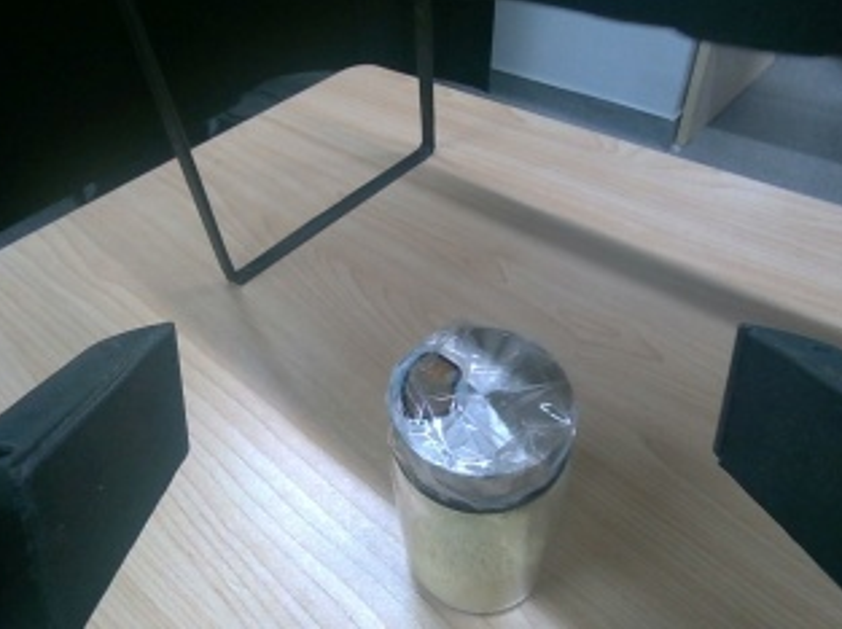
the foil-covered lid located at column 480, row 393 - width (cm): 6.0
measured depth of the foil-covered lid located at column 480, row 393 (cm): 19.7
